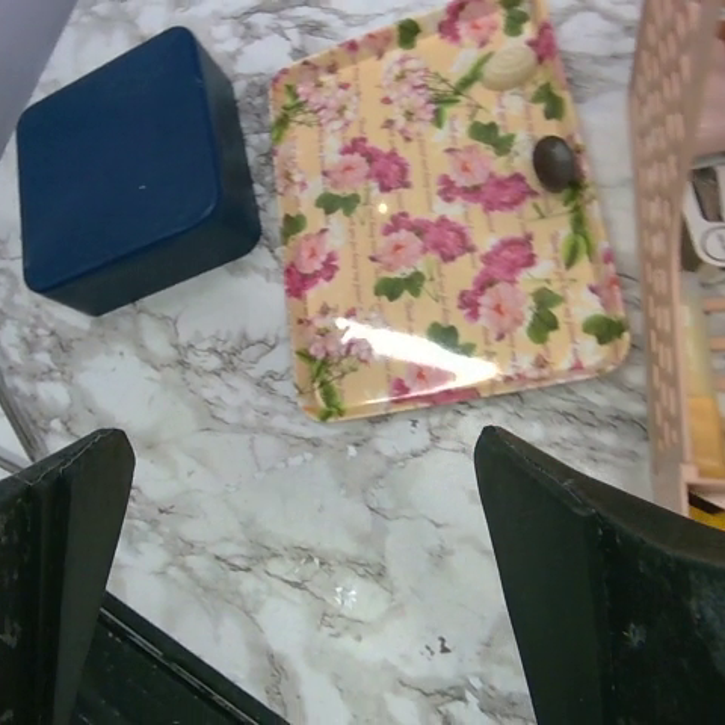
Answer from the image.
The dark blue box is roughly 192 millimeters across.
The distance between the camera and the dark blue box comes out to 444 millimeters.
